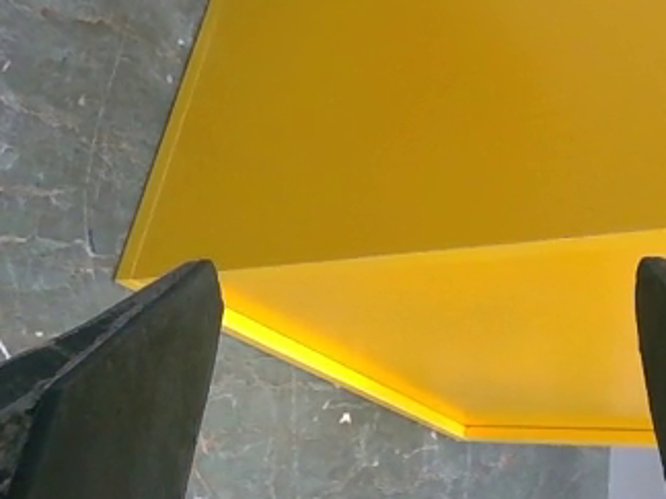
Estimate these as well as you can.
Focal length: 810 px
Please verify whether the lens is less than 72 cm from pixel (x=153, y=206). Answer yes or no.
Yes

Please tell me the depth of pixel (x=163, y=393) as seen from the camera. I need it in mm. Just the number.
125

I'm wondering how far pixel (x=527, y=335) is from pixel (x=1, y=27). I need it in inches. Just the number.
11.1

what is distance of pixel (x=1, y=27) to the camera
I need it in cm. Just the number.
36.8

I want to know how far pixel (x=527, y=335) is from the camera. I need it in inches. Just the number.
15.3

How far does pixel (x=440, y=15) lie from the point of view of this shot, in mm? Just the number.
343

